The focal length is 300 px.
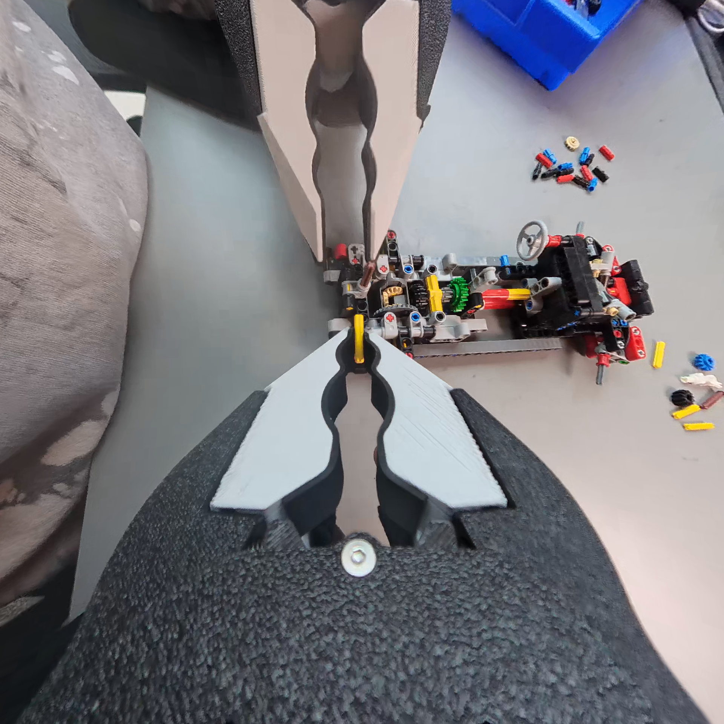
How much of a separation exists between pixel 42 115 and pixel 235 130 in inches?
4.53

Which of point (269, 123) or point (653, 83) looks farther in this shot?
point (653, 83)

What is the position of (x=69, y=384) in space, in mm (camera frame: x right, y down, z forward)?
(-134, 10, 139)

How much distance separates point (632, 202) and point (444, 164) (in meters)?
0.19

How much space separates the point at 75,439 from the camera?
15.0 cm

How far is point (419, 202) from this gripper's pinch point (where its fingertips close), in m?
0.15

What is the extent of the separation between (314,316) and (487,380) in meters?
0.13

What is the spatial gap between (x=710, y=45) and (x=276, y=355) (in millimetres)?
647

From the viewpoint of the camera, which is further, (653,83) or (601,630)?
(653,83)

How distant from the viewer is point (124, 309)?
0.17 meters

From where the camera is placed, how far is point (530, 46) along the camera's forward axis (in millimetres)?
276

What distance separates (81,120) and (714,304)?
18.76 inches

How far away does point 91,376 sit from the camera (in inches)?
5.80

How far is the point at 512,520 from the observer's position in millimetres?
61

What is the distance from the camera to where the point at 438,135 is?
260mm

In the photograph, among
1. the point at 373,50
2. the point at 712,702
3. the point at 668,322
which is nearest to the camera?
the point at 373,50

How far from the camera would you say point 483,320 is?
21.1 centimetres

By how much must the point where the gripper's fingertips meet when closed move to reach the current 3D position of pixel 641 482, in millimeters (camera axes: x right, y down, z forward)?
(197, 99, 61)

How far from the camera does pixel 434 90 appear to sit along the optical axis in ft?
0.89

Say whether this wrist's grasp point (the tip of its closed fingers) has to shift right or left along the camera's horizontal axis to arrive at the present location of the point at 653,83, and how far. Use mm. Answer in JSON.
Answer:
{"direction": "right", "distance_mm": 321}

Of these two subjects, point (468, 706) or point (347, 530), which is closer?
point (468, 706)

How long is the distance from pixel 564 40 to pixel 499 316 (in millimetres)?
249

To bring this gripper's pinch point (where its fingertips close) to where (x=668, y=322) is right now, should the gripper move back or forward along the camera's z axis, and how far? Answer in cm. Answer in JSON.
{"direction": "forward", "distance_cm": 10.2}

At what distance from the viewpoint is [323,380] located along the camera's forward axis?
0.327 feet

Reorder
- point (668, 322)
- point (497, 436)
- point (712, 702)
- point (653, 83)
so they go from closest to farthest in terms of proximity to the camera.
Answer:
point (497, 436)
point (712, 702)
point (668, 322)
point (653, 83)

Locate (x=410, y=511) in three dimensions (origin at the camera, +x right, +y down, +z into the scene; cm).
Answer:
(1.1, 3.5, 7.0)

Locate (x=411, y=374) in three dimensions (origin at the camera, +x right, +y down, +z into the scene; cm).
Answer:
(1.7, 0.4, 10.3)
